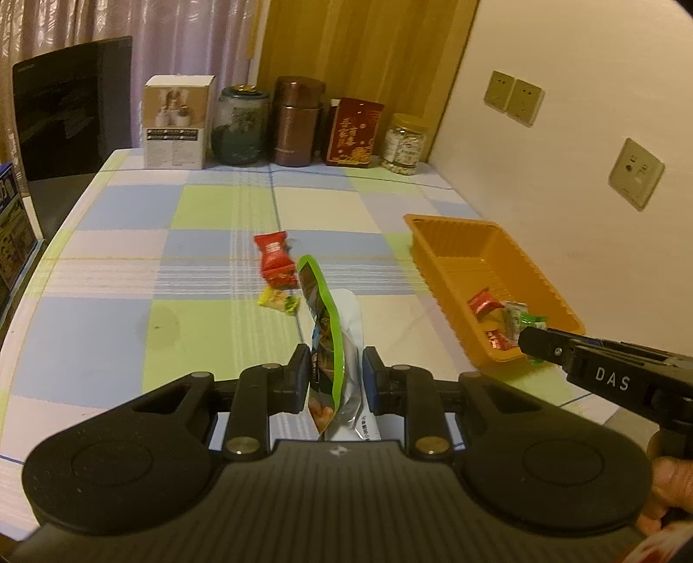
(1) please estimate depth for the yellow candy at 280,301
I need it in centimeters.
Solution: roughly 38.5 centimeters
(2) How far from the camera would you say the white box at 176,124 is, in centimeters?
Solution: roughly 52.6 centimeters
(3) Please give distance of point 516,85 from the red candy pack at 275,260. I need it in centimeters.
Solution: roughly 62.1 centimeters
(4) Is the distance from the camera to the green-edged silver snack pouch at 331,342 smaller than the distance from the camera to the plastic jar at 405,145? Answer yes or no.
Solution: yes
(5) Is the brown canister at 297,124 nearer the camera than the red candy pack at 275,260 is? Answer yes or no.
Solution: no
